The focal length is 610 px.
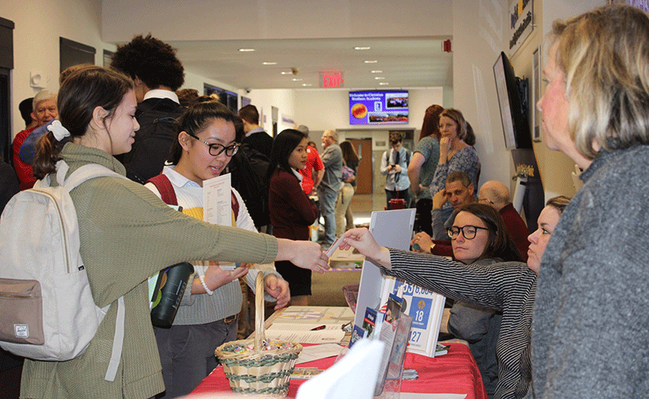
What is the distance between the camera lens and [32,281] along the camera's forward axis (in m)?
1.46

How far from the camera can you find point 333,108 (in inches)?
770

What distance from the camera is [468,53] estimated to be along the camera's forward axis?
6.52 metres

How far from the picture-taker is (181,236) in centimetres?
161

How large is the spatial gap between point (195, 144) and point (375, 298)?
2.93 ft

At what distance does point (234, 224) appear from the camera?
7.77 feet

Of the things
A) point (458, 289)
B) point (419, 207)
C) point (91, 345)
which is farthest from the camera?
point (419, 207)

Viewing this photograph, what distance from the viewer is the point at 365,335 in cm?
175

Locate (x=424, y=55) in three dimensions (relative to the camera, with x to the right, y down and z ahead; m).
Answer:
(1.63, -2.35, 9.93)

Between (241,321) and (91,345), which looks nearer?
(91,345)

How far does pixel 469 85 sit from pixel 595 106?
5873mm

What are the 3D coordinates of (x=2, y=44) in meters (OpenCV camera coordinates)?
(-2.90, -1.40, 5.48)

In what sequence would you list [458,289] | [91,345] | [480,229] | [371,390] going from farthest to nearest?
[480,229]
[458,289]
[91,345]
[371,390]

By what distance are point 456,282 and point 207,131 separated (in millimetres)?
1093

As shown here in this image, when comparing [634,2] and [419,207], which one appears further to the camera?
[419,207]

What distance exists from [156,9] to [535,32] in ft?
16.0

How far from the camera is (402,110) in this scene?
19.0 metres

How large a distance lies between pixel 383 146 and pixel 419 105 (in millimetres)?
1828

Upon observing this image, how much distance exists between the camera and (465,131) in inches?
219

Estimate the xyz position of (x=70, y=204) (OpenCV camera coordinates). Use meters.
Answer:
(-0.62, 0.01, 1.49)

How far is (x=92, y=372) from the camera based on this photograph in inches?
60.2

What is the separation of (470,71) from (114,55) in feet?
14.6
